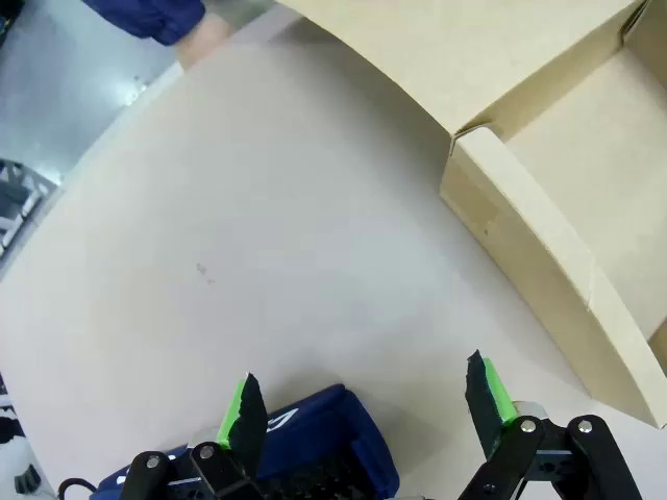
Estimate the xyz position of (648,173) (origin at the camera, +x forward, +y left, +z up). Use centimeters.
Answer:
(21.9, -24.8, 6.5)

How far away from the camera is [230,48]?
11.54 inches

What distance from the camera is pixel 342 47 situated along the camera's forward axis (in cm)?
27.5

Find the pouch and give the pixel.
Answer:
[324, 449]

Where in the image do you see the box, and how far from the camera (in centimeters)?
[542, 251], 15.1 centimeters

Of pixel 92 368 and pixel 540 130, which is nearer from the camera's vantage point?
pixel 540 130

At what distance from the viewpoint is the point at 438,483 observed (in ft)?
0.712

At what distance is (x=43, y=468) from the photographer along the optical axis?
0.881 ft

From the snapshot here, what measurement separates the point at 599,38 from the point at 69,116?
1699 mm

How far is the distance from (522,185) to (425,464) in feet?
0.606

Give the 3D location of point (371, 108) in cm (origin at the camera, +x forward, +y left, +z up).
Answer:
(26.2, -2.7, 10.8)

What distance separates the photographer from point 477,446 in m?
0.217

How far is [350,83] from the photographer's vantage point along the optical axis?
0.880 ft

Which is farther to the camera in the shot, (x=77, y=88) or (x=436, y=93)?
(x=77, y=88)

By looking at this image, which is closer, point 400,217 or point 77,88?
point 400,217

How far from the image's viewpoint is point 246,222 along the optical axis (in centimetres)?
26.5

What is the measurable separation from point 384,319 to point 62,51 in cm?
173.8

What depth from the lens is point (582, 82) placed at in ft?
0.777

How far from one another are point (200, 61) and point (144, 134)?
83 mm
